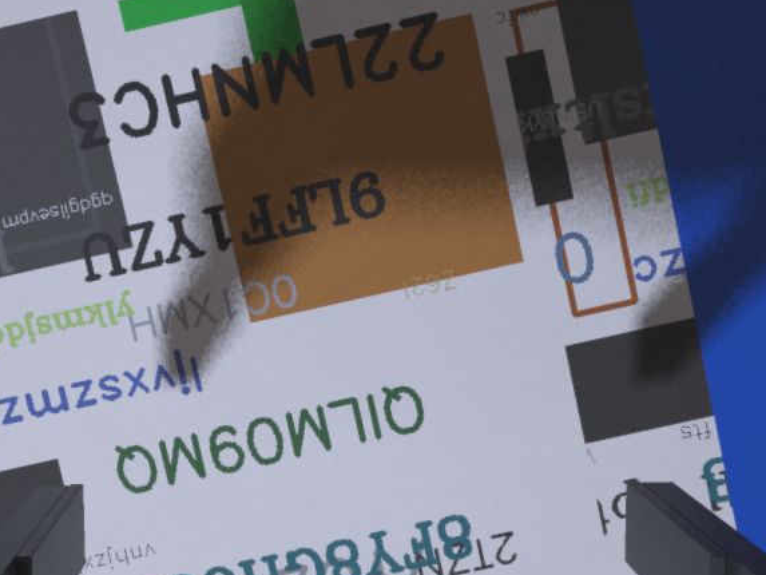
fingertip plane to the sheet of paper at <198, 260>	0.047 m
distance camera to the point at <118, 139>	0.200 m
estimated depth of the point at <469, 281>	0.201 m
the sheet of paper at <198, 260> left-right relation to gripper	Left
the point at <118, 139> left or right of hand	Left
